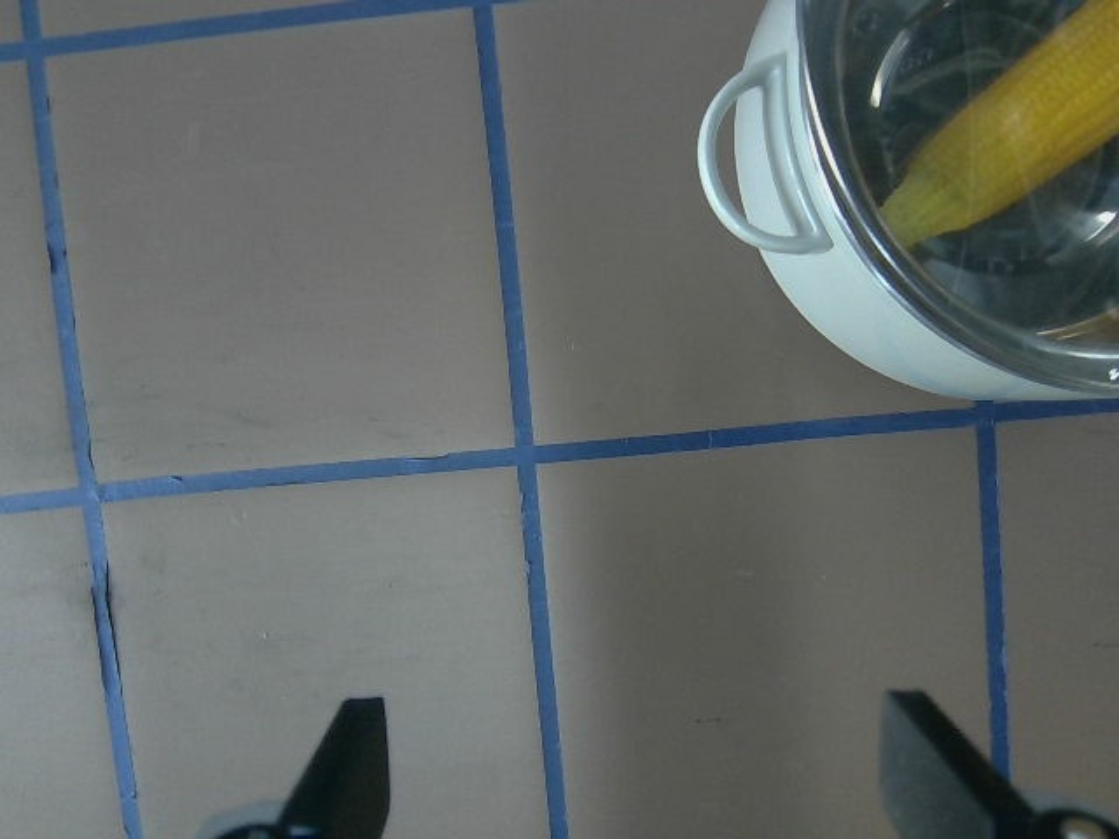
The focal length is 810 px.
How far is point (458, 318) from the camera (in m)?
0.425
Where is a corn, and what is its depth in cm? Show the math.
Pixel: (1046, 112)
Edge pixels: (983, 92), (1056, 175)
Span in the image = sqrt((1056 - 983)**2 + (175 - 92)**2) = 111 px
Actual span ~ 4.6 cm
Depth = focal length * actual span / span in the image = 810 * 4.6 / 111 = 33.6 cm
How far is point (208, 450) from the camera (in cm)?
43.5
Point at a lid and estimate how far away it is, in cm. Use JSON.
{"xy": [1020, 287], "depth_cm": 36.9}
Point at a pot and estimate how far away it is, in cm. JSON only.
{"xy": [887, 62], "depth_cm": 36.8}
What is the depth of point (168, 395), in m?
0.434
